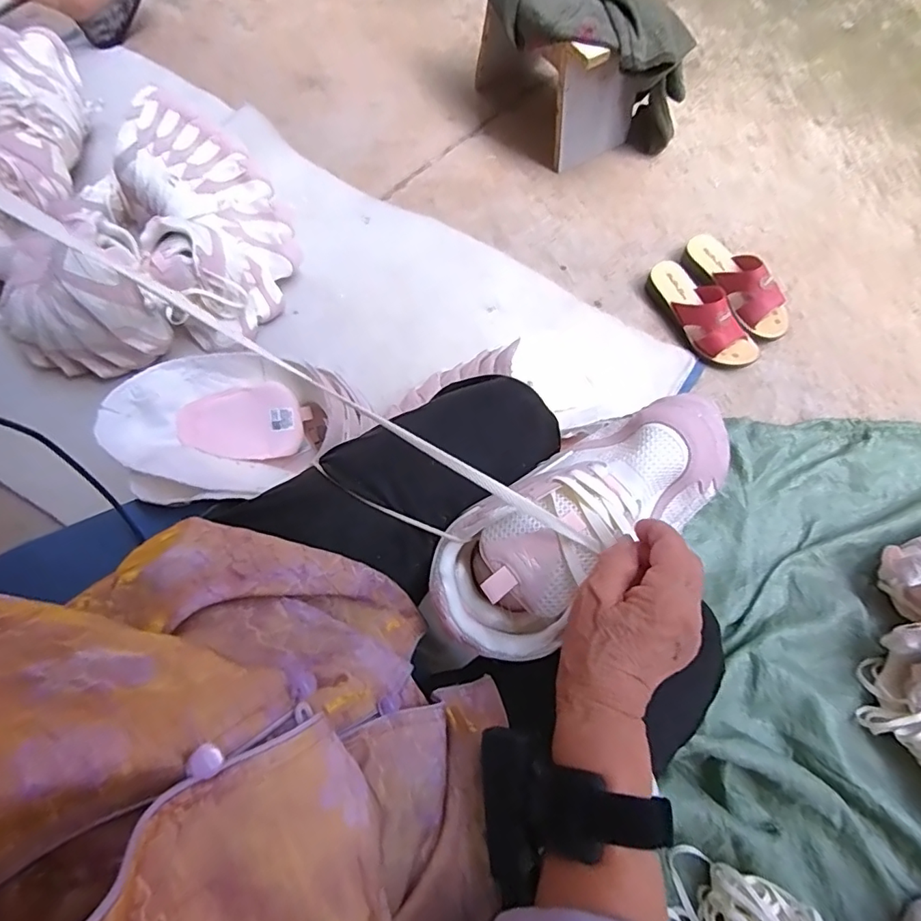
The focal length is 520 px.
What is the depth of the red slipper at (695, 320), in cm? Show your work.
Opposite edges: (662, 261), (744, 366)
Physical span parallel to the image plane ≈ 22.6 cm
Span in the image = √((744 − 662)² + (366 − 261)²) = 133 px
Distance = focal length × physical span / span in the image = 520 × 22.6 / 133 = 88.4 cm
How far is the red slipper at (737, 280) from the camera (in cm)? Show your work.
Opposite edges: (696, 235), (786, 332)
Physical span parallel to the image plane ≈ 23.0 cm
Span in the image = √((786 − 696)² + (332 − 235)²) = 132 px
Distance = focal length × physical span / span in the image = 520 × 23.0 / 132 = 90.6 cm
